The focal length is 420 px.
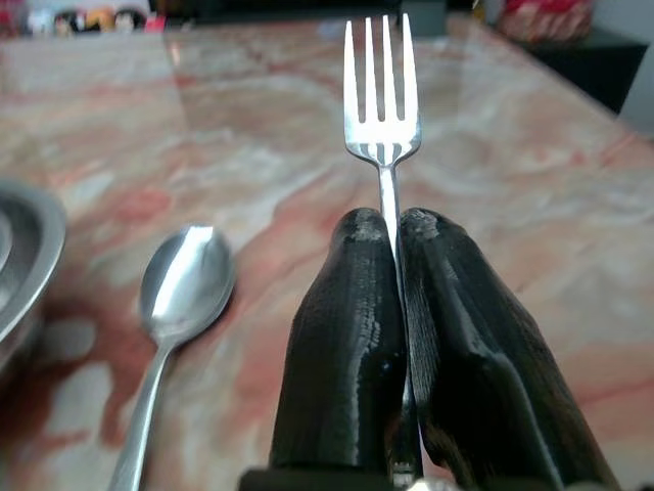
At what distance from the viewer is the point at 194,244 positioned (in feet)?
0.60

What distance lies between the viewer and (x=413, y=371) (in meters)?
0.07

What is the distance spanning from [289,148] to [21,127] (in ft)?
0.85

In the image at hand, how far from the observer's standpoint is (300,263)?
0.644 ft

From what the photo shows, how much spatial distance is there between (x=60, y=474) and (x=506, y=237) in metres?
0.20

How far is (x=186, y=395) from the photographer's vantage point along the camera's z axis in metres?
0.14

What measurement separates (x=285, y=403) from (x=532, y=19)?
1.64 meters

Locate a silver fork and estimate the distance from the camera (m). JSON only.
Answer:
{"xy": [381, 123], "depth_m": 0.123}

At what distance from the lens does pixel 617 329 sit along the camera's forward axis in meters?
0.16

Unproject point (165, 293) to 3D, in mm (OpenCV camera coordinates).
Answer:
(-62, 20, 159)

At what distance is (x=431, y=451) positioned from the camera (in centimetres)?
6.4

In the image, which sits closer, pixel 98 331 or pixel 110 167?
pixel 98 331

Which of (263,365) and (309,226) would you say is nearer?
(263,365)

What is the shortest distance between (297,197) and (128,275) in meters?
0.10

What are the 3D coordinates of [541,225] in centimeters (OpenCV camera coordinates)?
(11.3, -0.8, 21.4)

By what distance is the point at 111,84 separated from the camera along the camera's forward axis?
0.47m

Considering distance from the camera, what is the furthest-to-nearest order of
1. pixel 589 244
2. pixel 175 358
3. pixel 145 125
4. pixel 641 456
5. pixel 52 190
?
pixel 145 125, pixel 52 190, pixel 589 244, pixel 175 358, pixel 641 456

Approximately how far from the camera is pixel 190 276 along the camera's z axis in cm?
16.8
